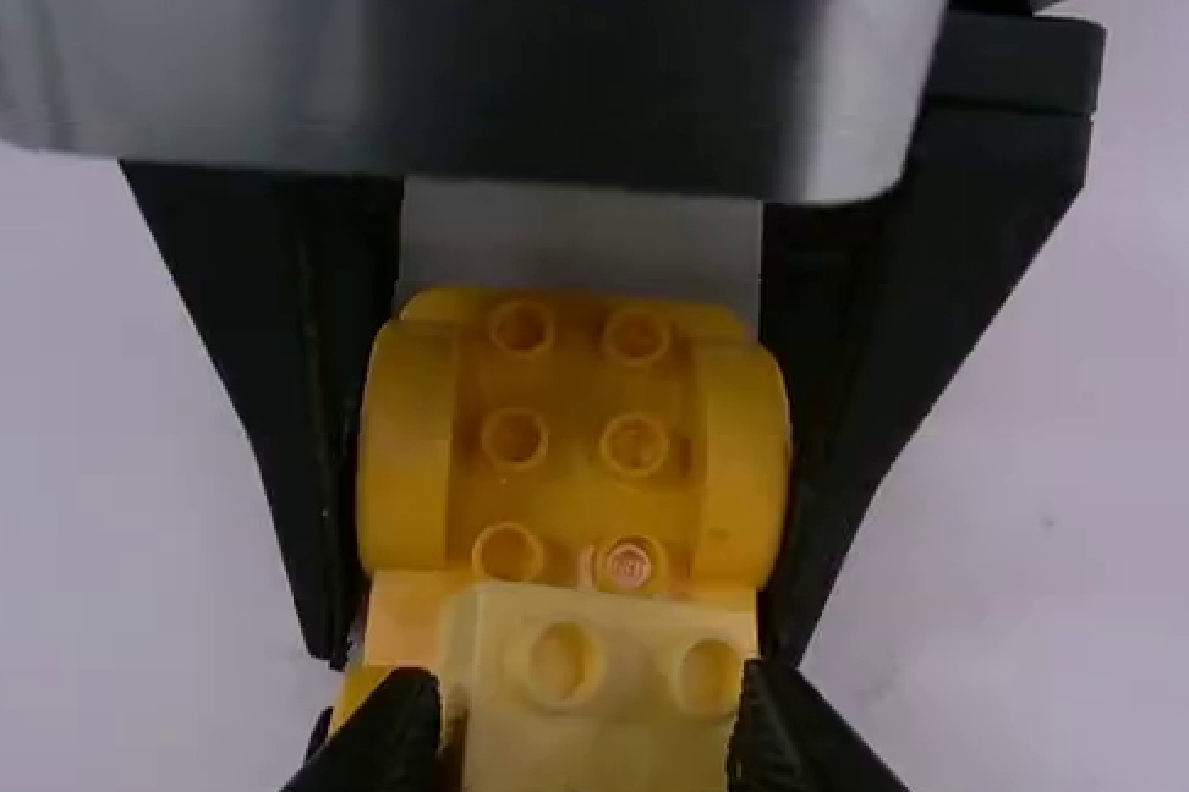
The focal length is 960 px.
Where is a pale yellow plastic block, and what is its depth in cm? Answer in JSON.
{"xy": [595, 700], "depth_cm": 9.6}
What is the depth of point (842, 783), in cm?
6.7
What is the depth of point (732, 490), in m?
0.120
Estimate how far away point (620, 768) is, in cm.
9.4
